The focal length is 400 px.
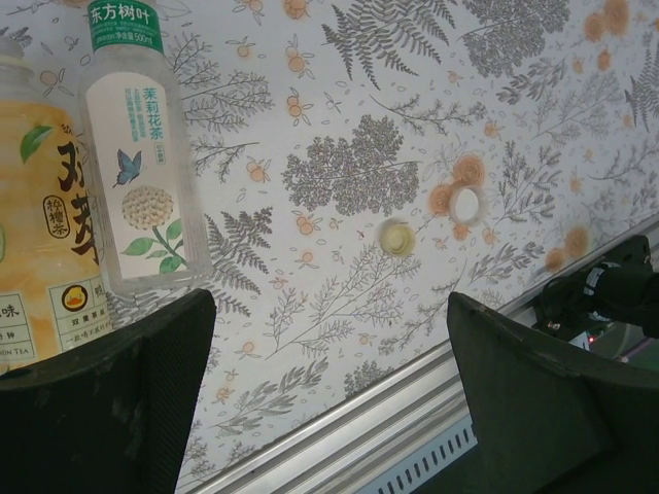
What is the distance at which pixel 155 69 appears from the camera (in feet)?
0.793

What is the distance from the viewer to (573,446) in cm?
7.5

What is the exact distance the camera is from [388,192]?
1.208 feet

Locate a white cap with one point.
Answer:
[465,205]

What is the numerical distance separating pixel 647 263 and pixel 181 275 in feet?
1.866

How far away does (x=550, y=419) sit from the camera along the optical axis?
82 millimetres

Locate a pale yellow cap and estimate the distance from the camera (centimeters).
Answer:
[396, 238], 37.5 centimeters

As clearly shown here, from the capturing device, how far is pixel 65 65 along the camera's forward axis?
0.871 ft

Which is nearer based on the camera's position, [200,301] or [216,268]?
[200,301]

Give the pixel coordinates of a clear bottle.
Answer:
(134, 176)

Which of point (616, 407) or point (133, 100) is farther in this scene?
point (133, 100)

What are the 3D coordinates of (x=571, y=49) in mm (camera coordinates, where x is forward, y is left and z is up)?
(439, -271, 218)

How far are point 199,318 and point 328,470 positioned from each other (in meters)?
0.305

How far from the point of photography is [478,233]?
0.414 meters

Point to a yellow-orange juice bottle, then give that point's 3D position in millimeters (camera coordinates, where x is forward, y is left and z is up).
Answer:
[41,237], at (220, 156, 6)

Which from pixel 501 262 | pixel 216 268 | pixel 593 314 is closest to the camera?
pixel 216 268

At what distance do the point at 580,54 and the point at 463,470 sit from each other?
1.573 feet

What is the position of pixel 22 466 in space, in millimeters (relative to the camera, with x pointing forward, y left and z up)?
(60, 46, -33)

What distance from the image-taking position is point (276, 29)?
316 millimetres

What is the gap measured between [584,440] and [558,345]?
2.7 centimetres

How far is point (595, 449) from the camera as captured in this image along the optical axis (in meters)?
0.068
